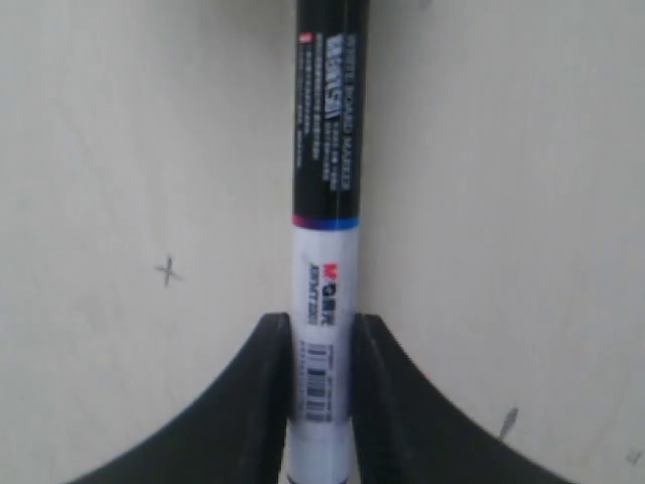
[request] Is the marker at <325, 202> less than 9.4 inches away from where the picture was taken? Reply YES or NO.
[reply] YES.
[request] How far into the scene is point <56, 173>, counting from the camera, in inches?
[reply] Approx. 5.8 inches.
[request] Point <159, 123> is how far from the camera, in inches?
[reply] Approx. 5.3 inches.
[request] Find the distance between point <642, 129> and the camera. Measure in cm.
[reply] Approx. 10.9 centimeters.
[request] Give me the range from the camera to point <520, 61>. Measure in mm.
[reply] Approx. 111 millimeters.
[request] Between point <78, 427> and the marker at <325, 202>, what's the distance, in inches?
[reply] Approx. 5.2 inches.
